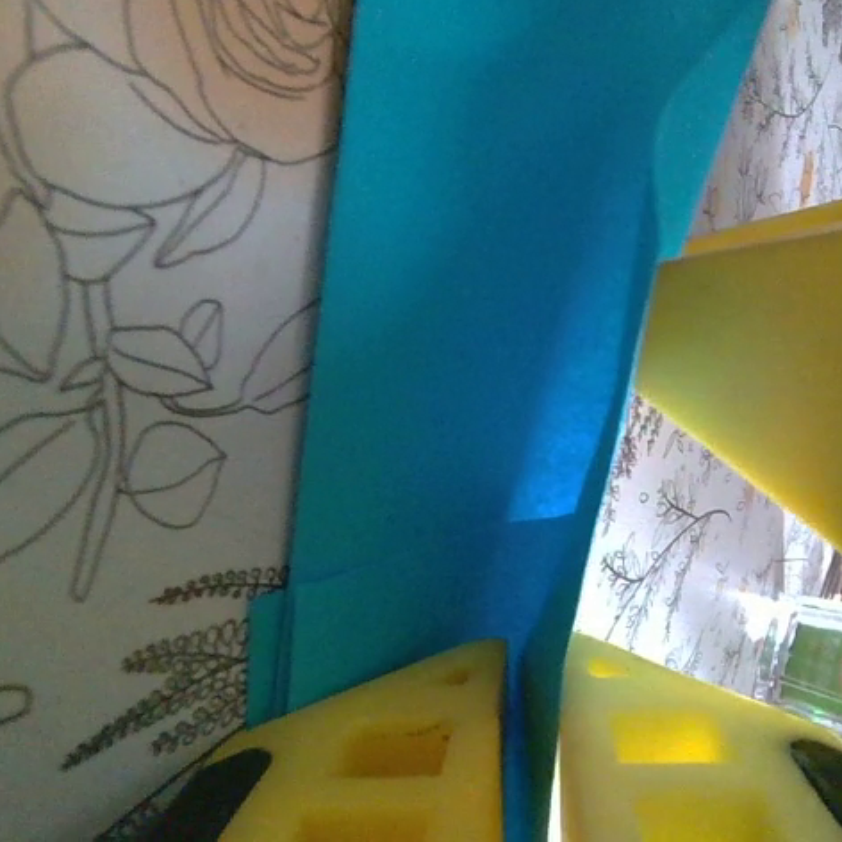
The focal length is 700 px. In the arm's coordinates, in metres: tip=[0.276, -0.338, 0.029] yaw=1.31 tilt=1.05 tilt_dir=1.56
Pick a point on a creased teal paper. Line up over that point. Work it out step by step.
Creased teal paper: at (532, 127)
Going straight down, the gripper lands at: (449, 643)
Offset right in the picture ~ 0.012 m
Offset up in the picture ~ 0.071 m
Picture right, in the arm's axes = (cos(yaw), sin(yaw)) = (cos(1.31), sin(1.31)) = (0.258, 0.966)
Picture up, in the arm's axes = (-sin(yaw), cos(yaw)) = (-0.966, 0.258)
Move = offset right * picture right + offset up * picture up = 0.012 * (0.258, 0.966) + 0.071 * (-0.966, 0.258) = (-0.065, 0.030) m
Goal = tip + move = (0.276, -0.338) + (-0.065, 0.030) = (0.211, -0.308) m
Distance to move = sqrt((-0.065)**2 + 0.030**2) = 0.072 m
Lined up to begin with (within 0.02 m)? 0.072 >= 0.02, so no
